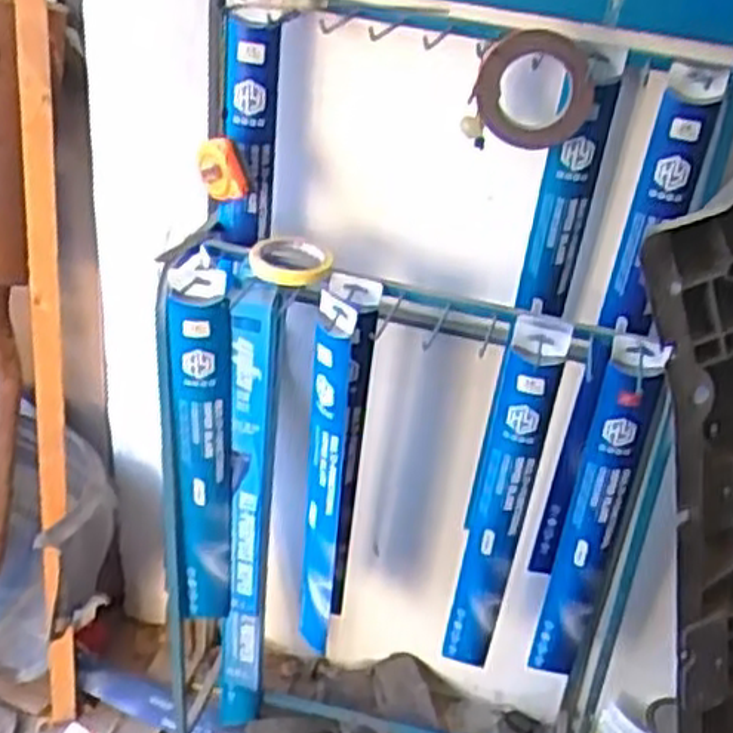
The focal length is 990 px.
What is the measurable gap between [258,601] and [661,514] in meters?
0.57

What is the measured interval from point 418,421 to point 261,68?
559mm

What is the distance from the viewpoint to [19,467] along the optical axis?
1.71 meters

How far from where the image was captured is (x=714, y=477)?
3.574ft

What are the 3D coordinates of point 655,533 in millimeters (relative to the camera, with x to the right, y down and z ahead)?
(396, 229, 1342)

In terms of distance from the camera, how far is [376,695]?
5.277ft

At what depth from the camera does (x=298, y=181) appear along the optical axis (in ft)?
4.26

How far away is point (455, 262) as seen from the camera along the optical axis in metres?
1.27

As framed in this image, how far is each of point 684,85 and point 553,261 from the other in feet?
0.82

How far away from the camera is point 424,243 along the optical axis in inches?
50.63

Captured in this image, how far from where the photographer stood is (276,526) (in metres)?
1.62

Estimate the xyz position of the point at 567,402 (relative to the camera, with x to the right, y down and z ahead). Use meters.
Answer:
(0.276, 0.049, 1.351)

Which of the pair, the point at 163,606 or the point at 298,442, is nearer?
the point at 298,442

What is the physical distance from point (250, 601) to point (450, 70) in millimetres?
762

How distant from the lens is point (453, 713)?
5.510 feet

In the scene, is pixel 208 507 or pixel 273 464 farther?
pixel 273 464

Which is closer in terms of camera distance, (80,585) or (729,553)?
(729,553)

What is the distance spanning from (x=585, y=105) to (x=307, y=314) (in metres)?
0.46

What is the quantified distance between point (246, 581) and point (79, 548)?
25.2 cm

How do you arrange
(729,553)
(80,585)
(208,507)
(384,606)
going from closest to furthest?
(729,553) → (208,507) → (80,585) → (384,606)

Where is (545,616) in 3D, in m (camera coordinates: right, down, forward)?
(0.245, 0.342, 1.335)

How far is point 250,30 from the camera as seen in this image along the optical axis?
1.10m

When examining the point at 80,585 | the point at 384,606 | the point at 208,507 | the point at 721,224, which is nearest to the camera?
the point at 721,224
